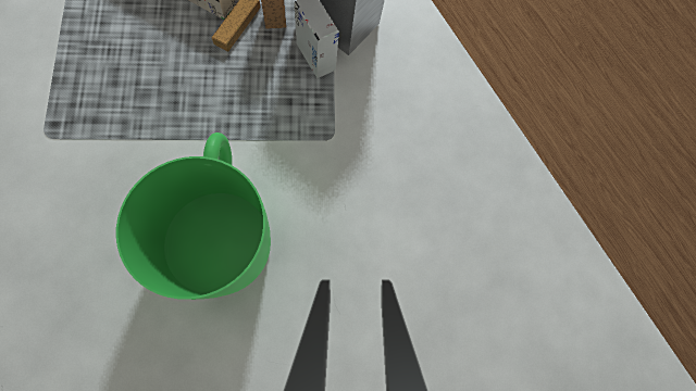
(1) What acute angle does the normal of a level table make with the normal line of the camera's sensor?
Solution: 16 deg
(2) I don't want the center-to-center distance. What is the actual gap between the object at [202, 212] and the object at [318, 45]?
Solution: 101 millimetres
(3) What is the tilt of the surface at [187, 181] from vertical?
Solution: 3 deg
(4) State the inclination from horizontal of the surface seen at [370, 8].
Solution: 90 deg
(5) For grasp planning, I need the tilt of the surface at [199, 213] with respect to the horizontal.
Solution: 0 deg
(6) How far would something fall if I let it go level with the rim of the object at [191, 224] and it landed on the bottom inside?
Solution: 72 millimetres
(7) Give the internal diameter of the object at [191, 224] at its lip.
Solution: 86 millimetres
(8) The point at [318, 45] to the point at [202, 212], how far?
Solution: 158 millimetres
